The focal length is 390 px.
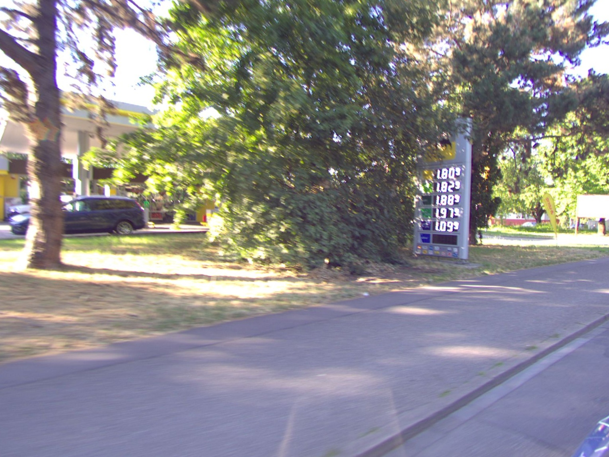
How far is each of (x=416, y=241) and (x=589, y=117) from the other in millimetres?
7357

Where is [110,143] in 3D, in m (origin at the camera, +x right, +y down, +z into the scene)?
(-4.59, -1.94, 9.22)

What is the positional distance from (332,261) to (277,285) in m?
2.86

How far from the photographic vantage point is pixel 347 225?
978 cm

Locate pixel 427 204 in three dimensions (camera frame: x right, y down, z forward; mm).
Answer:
(3895, -729, 12586)

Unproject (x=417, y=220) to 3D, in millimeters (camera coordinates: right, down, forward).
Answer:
(3639, -240, 12891)

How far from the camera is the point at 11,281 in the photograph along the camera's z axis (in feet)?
21.9

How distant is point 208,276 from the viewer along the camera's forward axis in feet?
26.4

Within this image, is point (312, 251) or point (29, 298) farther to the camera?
point (312, 251)

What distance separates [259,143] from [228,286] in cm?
353

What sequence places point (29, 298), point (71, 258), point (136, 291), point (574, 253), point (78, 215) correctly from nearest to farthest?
point (29, 298), point (136, 291), point (71, 258), point (78, 215), point (574, 253)

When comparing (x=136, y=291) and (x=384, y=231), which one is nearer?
(x=136, y=291)

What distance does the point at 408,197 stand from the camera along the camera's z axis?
13.9 metres

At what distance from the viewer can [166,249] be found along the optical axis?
1114 cm

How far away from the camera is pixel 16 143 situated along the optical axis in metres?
23.5

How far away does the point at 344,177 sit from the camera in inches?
402

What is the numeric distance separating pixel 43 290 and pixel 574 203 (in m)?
35.8

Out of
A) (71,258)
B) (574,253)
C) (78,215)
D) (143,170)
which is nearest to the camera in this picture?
(71,258)

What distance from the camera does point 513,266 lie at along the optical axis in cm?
1110

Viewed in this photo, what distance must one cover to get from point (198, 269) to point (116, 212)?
757 centimetres

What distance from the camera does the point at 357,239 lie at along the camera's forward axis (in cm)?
1034

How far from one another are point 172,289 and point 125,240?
21.2 feet

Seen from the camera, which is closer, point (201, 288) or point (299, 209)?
point (201, 288)
